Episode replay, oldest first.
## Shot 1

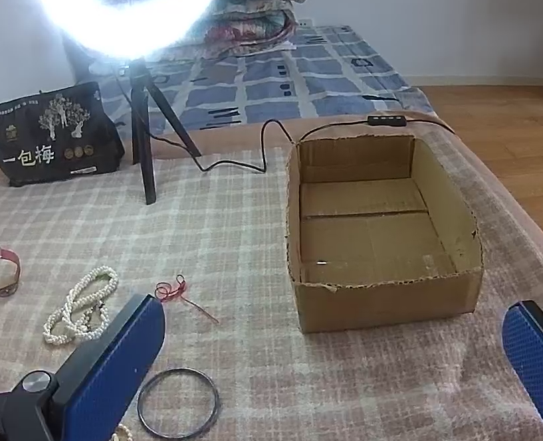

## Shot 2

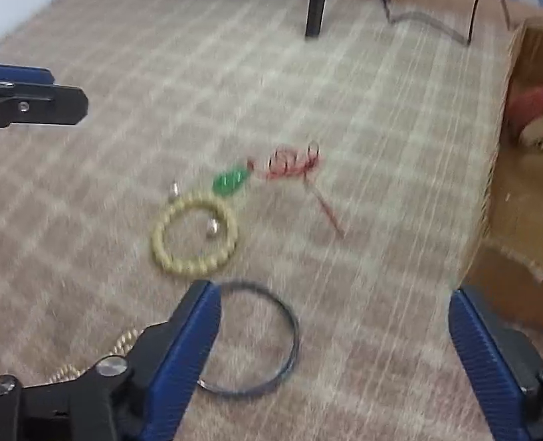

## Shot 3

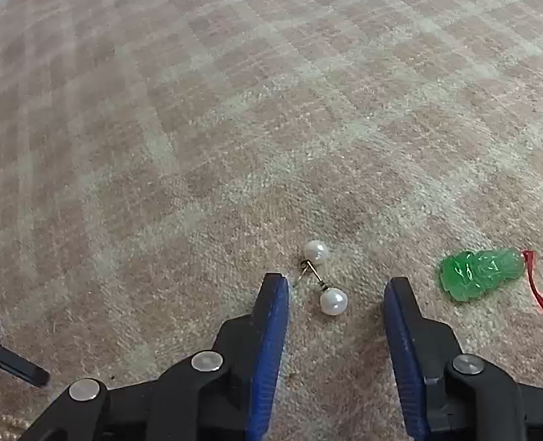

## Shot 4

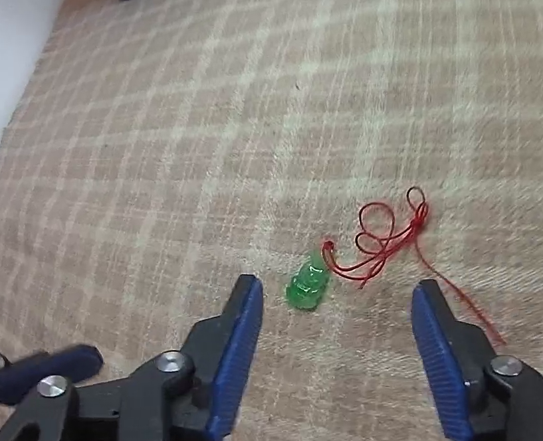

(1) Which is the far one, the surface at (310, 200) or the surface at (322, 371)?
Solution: The surface at (310, 200)
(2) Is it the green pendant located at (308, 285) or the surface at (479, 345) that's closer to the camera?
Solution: The surface at (479, 345)
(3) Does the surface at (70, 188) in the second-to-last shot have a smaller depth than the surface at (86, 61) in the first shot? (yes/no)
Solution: Yes
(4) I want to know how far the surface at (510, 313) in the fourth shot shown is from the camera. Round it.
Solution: ~14 centimetres
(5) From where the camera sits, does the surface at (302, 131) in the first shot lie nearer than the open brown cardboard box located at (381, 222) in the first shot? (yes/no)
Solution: No
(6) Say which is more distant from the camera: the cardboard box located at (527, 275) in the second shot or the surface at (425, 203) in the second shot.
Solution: The surface at (425, 203) in the second shot
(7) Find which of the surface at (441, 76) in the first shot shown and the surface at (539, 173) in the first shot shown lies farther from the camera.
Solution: The surface at (441, 76) in the first shot shown
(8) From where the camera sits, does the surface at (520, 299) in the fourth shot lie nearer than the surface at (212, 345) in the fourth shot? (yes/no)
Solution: No
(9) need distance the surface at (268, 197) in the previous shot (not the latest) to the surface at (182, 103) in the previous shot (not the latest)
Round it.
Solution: ~8 centimetres
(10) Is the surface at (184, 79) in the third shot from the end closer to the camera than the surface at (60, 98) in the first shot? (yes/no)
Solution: Yes
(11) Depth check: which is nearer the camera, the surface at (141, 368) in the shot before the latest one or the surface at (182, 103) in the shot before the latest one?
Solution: The surface at (141, 368) in the shot before the latest one
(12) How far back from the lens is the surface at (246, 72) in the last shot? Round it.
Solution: ~27 centimetres
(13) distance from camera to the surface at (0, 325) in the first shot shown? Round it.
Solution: ~38 centimetres
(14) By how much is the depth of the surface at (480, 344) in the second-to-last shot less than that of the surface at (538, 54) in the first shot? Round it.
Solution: 155 centimetres
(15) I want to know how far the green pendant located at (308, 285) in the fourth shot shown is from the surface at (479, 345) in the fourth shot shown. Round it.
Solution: ~11 centimetres
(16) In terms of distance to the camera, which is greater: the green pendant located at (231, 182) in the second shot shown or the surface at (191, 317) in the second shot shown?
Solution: The green pendant located at (231, 182) in the second shot shown
